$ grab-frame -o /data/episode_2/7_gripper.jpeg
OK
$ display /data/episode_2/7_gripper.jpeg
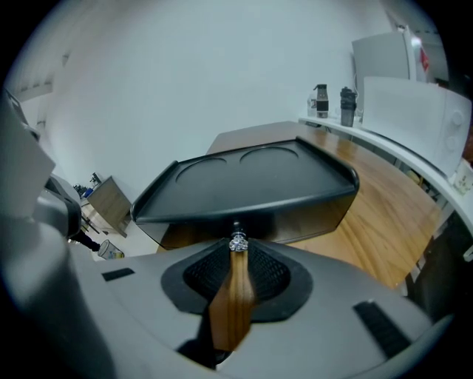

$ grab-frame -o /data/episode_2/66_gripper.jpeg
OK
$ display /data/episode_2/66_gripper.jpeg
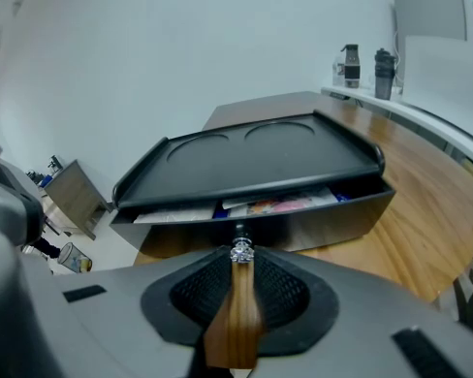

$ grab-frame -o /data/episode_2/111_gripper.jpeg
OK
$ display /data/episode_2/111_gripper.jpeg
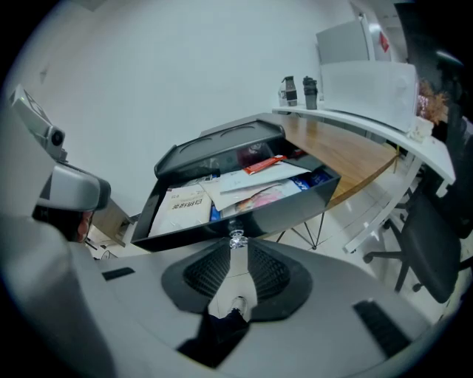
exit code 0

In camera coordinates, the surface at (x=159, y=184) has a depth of 181 mm.
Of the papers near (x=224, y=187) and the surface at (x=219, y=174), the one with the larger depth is the surface at (x=219, y=174).
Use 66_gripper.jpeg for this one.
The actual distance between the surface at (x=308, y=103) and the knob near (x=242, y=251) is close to 625 mm.
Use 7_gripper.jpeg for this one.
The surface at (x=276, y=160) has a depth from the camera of 141 mm.
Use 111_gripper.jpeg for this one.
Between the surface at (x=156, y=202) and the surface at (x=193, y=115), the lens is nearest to the surface at (x=156, y=202).
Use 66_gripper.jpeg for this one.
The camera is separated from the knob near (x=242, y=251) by 108 mm.
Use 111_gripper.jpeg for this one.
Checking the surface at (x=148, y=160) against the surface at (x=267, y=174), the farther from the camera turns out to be the surface at (x=148, y=160).
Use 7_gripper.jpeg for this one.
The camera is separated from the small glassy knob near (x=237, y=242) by 106 mm.
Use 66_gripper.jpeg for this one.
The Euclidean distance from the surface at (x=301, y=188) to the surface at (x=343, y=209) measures 41 mm.
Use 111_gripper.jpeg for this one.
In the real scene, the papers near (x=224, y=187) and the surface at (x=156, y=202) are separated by 119 mm, point to point.
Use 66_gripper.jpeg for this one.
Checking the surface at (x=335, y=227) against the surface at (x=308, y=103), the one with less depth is the surface at (x=335, y=227).
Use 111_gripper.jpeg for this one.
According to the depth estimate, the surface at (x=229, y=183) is 150 mm from the camera.
